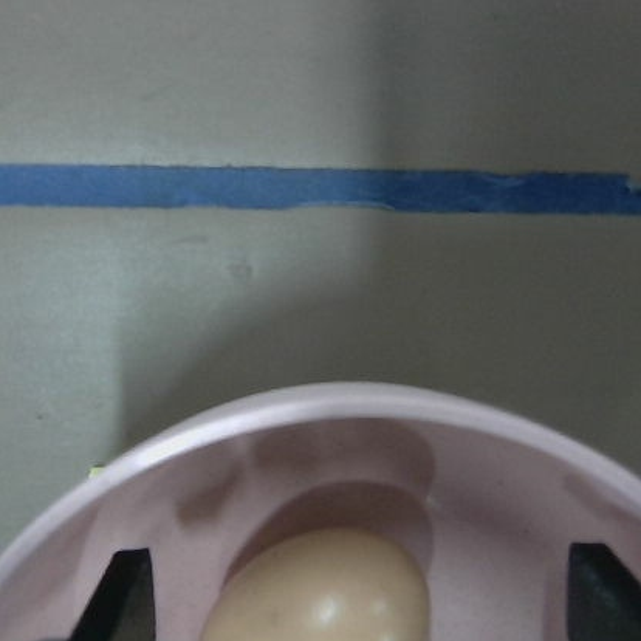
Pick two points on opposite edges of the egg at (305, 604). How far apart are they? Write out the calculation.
Physical size ~ 4.6 cm
Edge pixels: (215, 604), (428, 604)
Size in pixels = 428 - 215 = 213 px
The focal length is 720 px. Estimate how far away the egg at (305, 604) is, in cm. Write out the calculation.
Depth = focal length * physical size / size in pixels = 720 * 4.6 / 213 = 15.5 cm
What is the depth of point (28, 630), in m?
0.161
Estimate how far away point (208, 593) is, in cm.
17.3
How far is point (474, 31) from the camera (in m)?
0.168
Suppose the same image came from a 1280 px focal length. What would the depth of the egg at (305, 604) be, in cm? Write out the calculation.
Depth = focal length * physical size / size in pixels = 1280 * 4.6 / 213 = 27.6 cm
